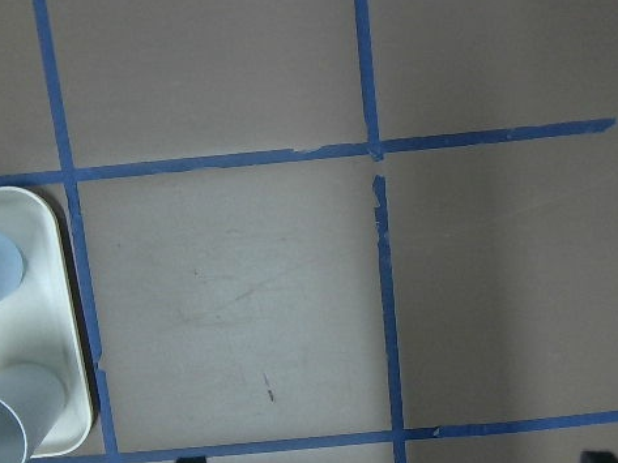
Prompt: Can you tell how far the spot at column 606, row 5 is from the camera, in centimeters?
Response: 44.7

Prompt: How distant is the spot at column 190, row 22 from the spot at column 606, row 5, in centimeters?
Response: 31.3

Prompt: Depth to the spot at column 101, row 120, please. Report lengths in centimeters.
Response: 48.0

Prompt: depth from camera for the spot at column 439, row 94
Report lengths in centimeters.
Response: 46.2

Prompt: Estimate how far the spot at column 51, row 204 lies from the spot at column 439, row 94 in the physical scene. Report lengths in centimeters.
Response: 31.5

